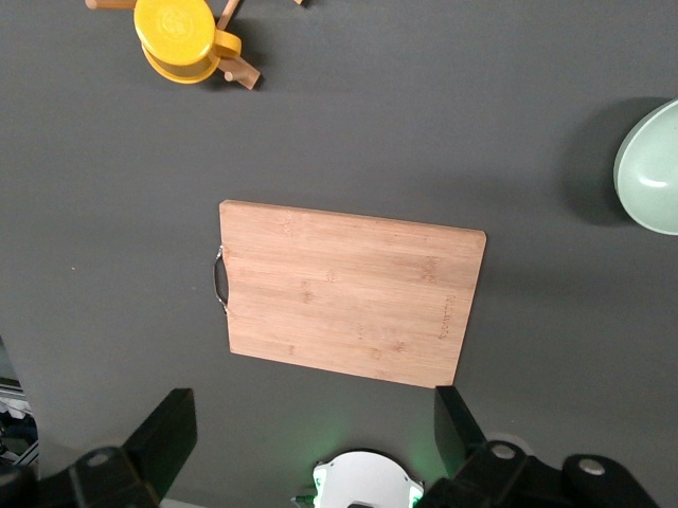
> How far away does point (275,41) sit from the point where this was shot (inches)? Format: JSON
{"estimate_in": 17.4}
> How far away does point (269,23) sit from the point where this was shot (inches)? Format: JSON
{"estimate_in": 17.2}
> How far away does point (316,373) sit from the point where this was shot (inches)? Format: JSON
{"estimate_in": 24.4}
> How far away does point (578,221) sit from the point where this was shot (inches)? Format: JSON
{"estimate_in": 18.2}
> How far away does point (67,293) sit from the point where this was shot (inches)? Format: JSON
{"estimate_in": 25.5}
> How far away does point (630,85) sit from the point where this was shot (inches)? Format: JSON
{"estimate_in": 15.8}
